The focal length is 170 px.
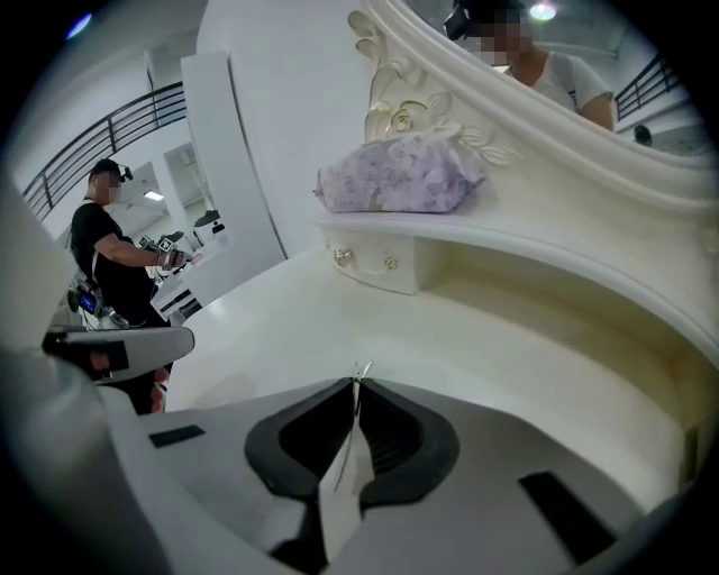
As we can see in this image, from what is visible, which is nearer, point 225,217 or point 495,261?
point 495,261

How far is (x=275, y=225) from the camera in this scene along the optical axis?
871 millimetres

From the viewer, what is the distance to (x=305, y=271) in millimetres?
294

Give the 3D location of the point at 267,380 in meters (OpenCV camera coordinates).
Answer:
(-0.085, 0.080, 0.137)

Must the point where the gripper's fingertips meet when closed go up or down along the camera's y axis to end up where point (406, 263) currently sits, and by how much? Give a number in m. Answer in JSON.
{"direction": "up", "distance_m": 0.084}

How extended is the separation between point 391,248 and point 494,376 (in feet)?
0.472

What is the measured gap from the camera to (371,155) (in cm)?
12.4

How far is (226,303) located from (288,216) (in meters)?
0.550

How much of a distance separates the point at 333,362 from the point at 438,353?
9.0 cm

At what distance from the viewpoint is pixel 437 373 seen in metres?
0.115

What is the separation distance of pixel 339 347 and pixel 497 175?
249mm

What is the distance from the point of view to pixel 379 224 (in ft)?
0.469

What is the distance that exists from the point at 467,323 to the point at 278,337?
19.8 cm

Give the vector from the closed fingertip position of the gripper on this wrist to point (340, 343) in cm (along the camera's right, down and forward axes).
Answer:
(-1.1, -0.7, 5.0)

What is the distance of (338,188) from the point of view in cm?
16.5

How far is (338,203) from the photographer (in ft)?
0.589

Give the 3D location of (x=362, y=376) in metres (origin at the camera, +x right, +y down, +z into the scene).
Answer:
(0.002, 0.065, 0.126)

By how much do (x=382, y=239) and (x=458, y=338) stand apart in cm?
11.8

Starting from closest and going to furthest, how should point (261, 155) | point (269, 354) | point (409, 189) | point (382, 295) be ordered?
point (409, 189) → point (269, 354) → point (382, 295) → point (261, 155)

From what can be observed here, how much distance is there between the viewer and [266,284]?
0.287 metres

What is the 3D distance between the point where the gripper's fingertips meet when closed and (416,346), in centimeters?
6.4

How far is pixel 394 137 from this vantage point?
0.109 meters

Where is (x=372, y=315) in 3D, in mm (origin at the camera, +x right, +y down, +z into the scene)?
(14, 22, 177)

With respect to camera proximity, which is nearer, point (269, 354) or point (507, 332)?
point (507, 332)

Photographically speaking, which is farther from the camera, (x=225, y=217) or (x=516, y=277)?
(x=225, y=217)

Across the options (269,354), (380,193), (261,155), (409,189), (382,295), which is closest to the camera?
(409,189)

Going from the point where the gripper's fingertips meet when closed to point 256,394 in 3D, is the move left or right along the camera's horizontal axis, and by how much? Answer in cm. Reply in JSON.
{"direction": "left", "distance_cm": 8.7}
